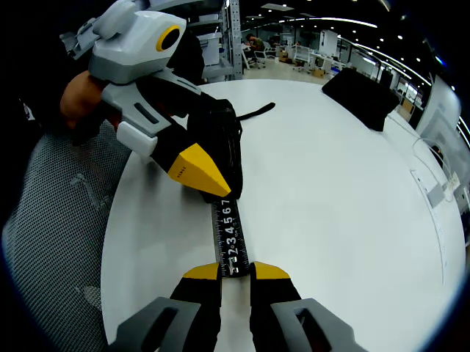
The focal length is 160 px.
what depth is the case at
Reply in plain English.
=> The case sits about 5.1 in away.
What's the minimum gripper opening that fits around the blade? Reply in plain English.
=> It's about 0.9 in across.
